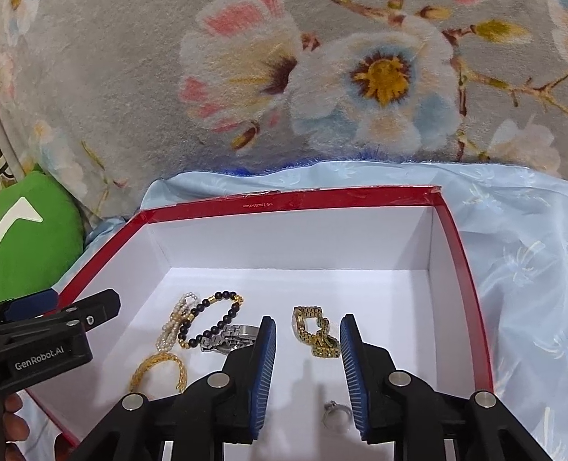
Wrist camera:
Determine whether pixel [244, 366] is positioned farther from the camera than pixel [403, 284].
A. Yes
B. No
B. No
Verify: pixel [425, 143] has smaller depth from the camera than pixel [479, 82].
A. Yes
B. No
B. No
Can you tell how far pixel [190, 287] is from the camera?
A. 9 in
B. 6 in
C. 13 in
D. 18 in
C. 13 in
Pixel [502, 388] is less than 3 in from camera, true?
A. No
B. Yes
A. No
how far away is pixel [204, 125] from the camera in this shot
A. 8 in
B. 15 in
B. 15 in
